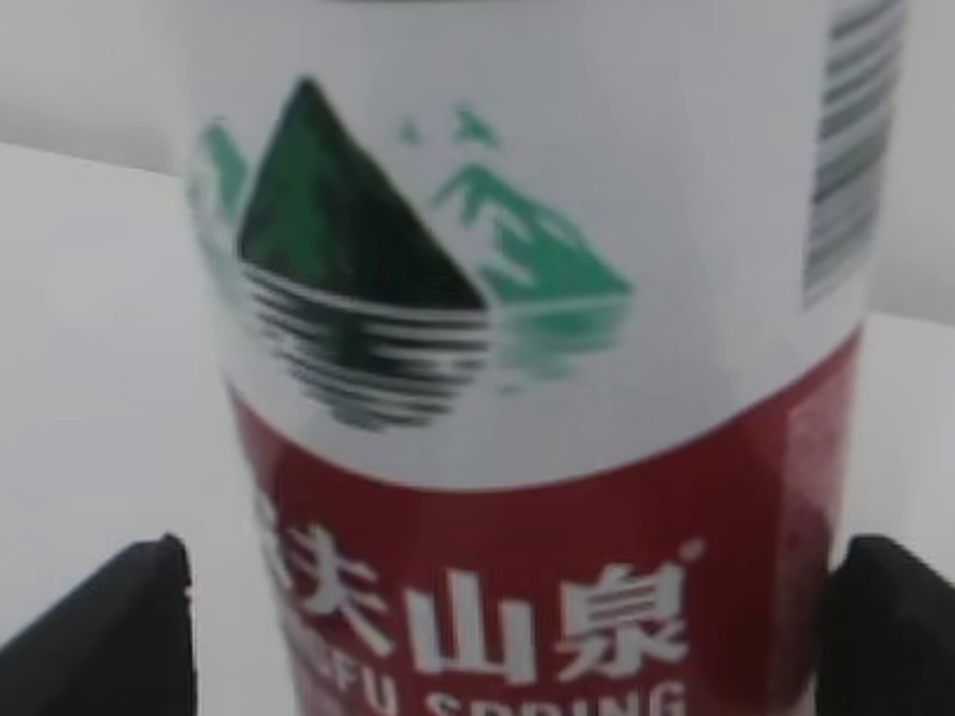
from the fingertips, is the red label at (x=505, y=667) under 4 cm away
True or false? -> True.
